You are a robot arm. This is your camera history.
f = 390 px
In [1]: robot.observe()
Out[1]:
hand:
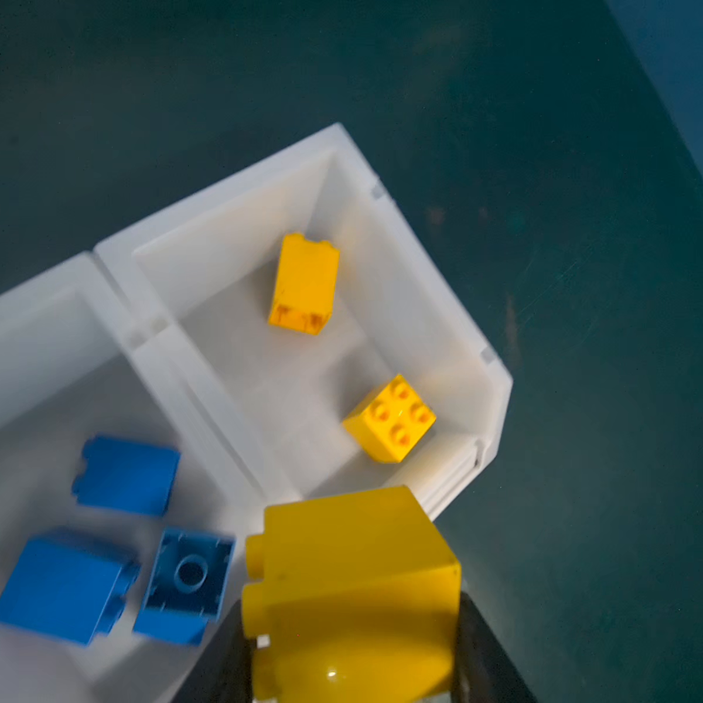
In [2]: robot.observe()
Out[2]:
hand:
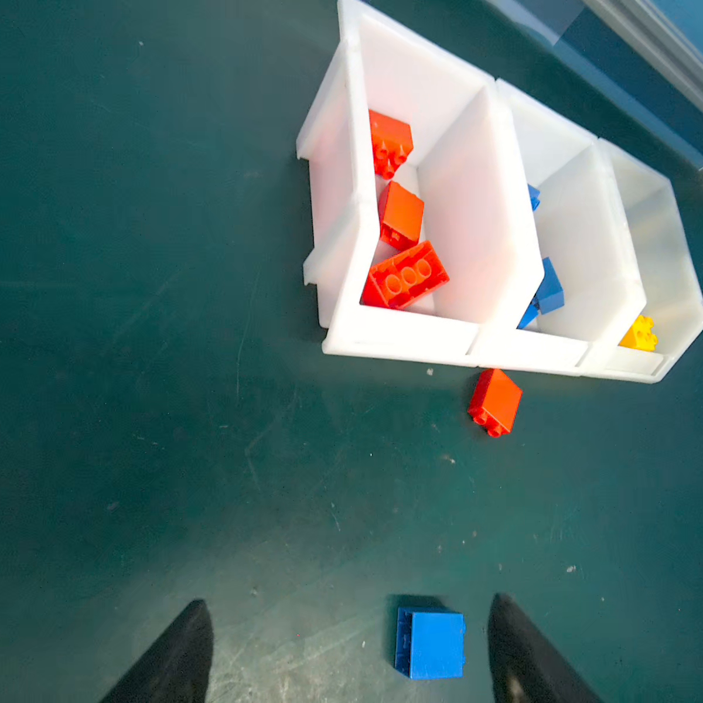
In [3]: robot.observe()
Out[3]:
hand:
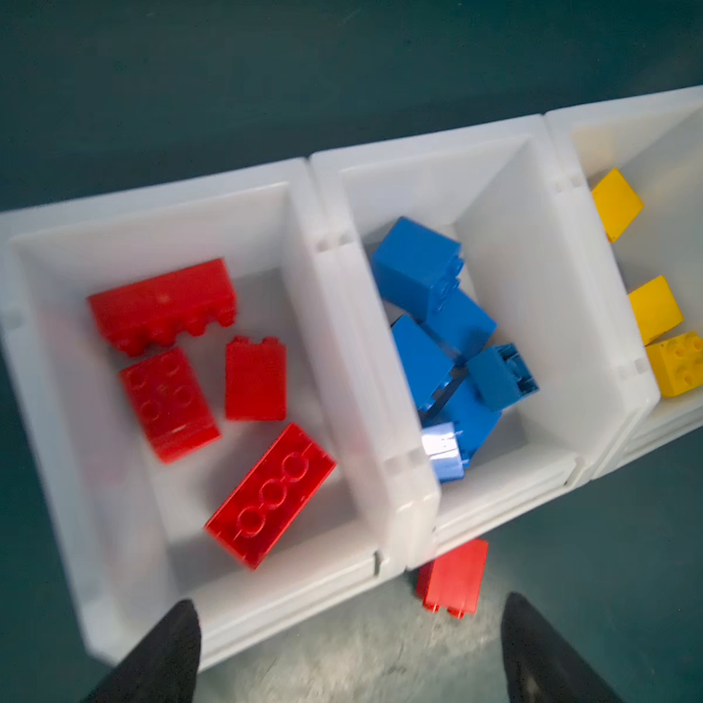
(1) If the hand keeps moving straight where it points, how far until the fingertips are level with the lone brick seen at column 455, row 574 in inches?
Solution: 3.5 inches
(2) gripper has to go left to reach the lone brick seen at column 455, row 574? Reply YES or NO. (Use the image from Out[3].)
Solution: NO
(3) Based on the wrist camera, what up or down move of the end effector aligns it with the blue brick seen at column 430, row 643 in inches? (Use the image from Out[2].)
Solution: 5.3 inches down
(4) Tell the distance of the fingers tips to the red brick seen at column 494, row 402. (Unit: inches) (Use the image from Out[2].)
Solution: 8.7 inches
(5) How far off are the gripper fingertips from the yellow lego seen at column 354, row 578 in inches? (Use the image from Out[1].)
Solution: 0.9 inches
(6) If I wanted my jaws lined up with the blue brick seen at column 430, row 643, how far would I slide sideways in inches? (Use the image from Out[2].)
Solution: 1.8 inches to the right
